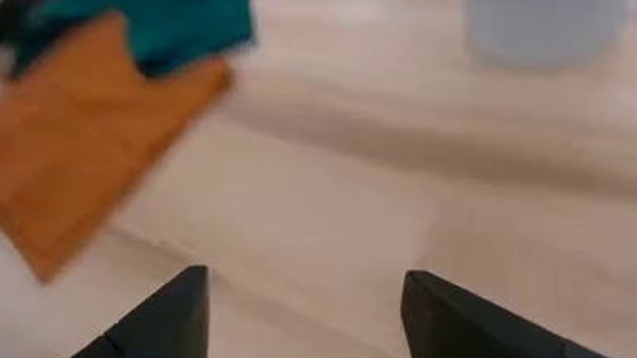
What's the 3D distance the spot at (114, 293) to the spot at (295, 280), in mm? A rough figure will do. 137
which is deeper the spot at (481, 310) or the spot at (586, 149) spot at (586, 149)
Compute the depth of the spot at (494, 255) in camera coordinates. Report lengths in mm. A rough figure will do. 307
